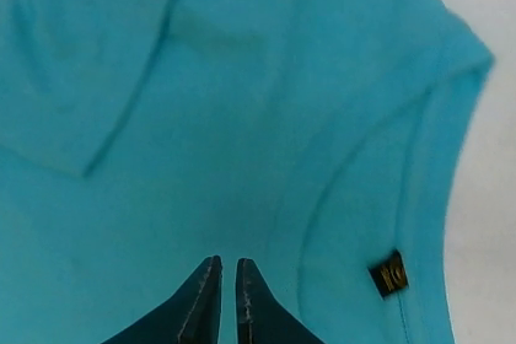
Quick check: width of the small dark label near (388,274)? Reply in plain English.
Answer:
Best guess: 0.015 m.
